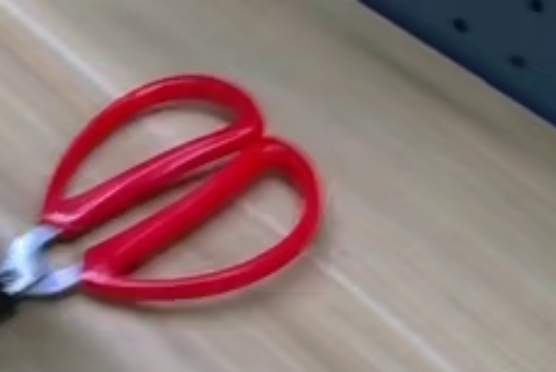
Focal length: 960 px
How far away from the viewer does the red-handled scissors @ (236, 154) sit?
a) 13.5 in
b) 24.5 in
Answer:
a)
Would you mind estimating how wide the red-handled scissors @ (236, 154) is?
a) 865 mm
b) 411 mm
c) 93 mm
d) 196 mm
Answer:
c)
